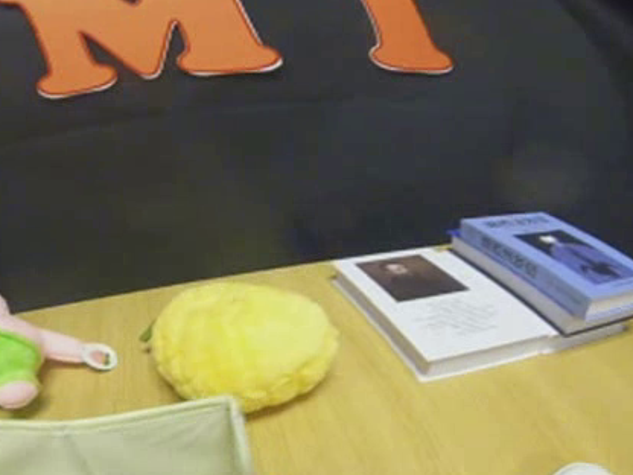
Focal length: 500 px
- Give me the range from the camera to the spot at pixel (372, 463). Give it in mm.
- 378 mm
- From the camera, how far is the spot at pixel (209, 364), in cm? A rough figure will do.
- 39 cm
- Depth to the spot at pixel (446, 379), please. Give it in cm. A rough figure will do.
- 49 cm
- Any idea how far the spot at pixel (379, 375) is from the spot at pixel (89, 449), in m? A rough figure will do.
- 0.33 m
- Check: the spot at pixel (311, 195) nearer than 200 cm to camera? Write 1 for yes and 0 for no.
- 1
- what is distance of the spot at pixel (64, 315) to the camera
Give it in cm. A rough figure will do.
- 61 cm
